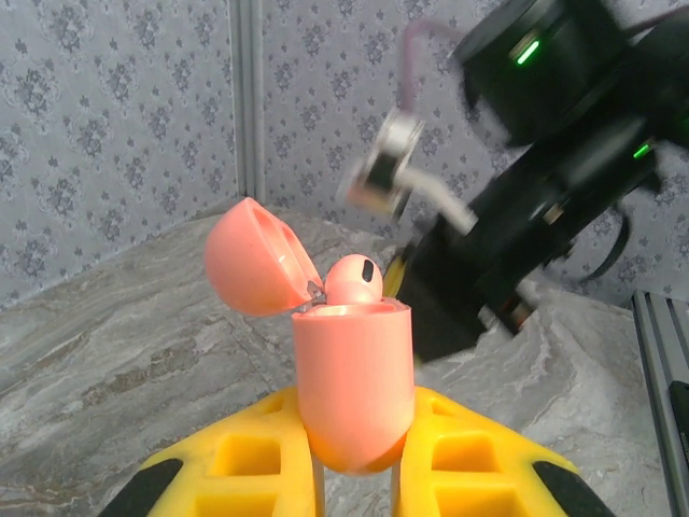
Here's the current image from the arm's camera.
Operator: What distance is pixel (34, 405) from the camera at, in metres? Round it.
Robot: The depth is 0.39 metres.
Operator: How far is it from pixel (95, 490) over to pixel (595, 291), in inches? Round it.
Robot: I'd say 28 inches.
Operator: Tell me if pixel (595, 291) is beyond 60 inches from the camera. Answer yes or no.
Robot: No.
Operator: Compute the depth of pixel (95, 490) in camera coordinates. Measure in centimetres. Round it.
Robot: About 33 centimetres.
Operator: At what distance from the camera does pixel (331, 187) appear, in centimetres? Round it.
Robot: It's about 83 centimetres away.
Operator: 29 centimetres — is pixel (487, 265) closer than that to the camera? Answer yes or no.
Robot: Yes.
